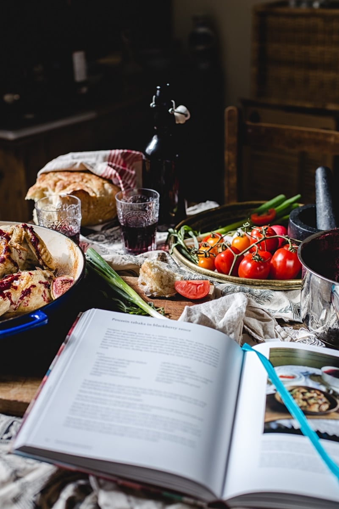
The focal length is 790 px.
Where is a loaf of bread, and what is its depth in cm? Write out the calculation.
Pixel: (82, 189)
Edge pixels: (36, 179), (116, 205)
Span in pixels = √((116 - 36)² + (205 - 179)²) = 84 px
True span ≈ 15.4 cm
Depth = focal length · true span / span in pixels = 790 · 15.4 / 84 = 144.8 cm
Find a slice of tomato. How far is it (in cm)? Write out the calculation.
Pixel: (193, 288)
Edge pixels: (174, 287), (209, 289)
Span in pixels = √((209 - 174)² + (289 - 287)²) = 35 px
True span ≈ 5.2 cm
Depth = focal length · true span / span in pixels = 790 · 5.2 / 35 = 117.4 cm
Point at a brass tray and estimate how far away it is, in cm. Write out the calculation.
Pixel: (219, 222)
Edge pixels: (191, 216), (282, 290)
Span in pixels = √((282 - 191)² + (290 - 216)²) = 117 px
True span ≈ 21.5 cm
Depth = focal length · true span / span in pixels = 790 · 21.5 / 117 = 145.2 cm
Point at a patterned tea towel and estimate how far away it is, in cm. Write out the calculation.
Pixel: (102, 166)
Edge pixels: (41, 168), (141, 168)
Span in pixels = 141 - 41 = 100 px
True span ≈ 18.9 cm
Depth = focal length · true span / span in pixels = 790 · 18.9 / 100 = 149.3 cm
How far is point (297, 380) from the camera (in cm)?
100.6
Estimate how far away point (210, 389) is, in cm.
98.3
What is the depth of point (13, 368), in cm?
106.1
